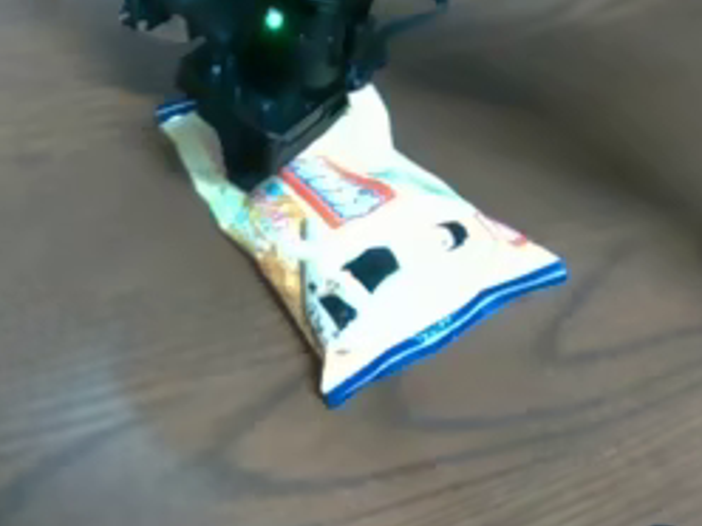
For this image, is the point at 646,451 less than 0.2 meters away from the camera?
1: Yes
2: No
2
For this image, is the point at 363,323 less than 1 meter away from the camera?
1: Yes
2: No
1
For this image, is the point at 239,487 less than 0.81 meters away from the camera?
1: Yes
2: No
1
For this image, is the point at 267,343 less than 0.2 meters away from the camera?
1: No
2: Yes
1
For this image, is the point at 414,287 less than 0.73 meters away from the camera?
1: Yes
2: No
1
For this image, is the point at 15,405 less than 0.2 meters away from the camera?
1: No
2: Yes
1
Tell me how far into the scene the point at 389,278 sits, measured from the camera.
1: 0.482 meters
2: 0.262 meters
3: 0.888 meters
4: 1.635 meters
1
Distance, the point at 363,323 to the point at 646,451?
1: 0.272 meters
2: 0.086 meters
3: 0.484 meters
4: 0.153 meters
4
